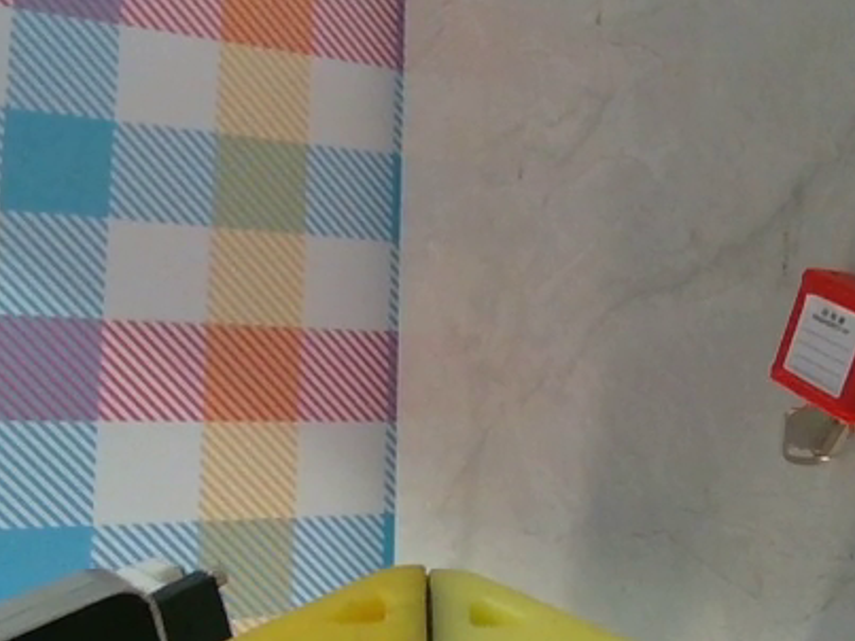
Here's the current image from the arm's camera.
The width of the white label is 2.3 centimeters.
